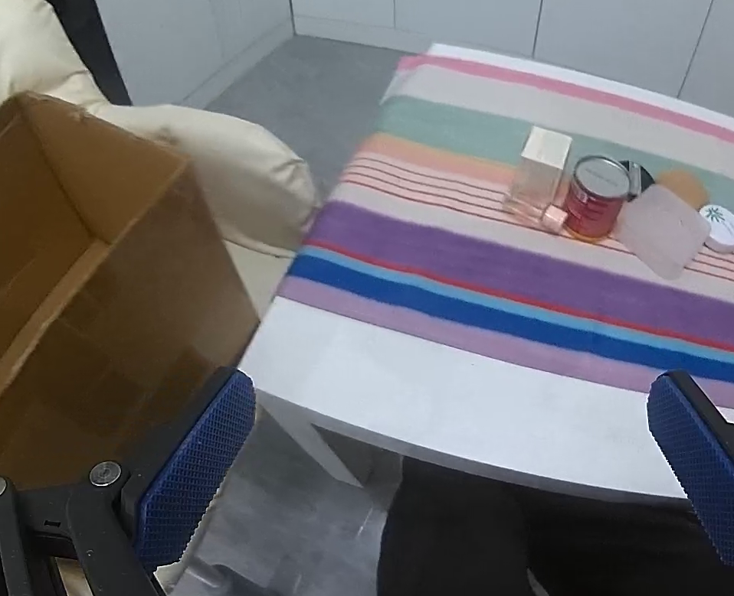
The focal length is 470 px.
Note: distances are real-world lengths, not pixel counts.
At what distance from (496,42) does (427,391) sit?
1281 millimetres

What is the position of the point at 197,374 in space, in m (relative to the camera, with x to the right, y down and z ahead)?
(-0.126, 0.058, 0.331)

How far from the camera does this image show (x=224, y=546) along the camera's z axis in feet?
2.313

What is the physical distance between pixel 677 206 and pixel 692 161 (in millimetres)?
133

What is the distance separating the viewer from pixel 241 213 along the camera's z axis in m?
0.468

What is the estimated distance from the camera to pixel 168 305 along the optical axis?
27.4 centimetres

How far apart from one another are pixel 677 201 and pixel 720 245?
6.5cm

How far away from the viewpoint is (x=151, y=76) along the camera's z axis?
1107 mm

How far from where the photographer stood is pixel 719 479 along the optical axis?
6.6 cm

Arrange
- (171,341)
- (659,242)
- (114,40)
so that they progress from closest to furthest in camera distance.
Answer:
(171,341) → (659,242) → (114,40)

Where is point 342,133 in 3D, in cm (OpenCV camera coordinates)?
(-7.4, -44.1, 122.1)

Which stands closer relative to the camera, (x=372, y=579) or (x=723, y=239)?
(x=723, y=239)

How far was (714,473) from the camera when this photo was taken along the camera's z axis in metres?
0.068

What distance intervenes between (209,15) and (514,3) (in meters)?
0.916

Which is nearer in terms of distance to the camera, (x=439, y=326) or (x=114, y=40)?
(x=439, y=326)

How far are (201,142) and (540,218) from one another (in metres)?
0.342

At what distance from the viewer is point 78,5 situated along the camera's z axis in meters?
0.791

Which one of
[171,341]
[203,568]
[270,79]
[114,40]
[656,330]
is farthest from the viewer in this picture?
[270,79]

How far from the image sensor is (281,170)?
1.394 feet

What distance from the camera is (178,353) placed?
0.300 m

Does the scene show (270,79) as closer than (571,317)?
No

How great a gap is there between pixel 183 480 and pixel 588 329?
34.9 cm

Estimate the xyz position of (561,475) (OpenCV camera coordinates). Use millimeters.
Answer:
(133, 132, 301)
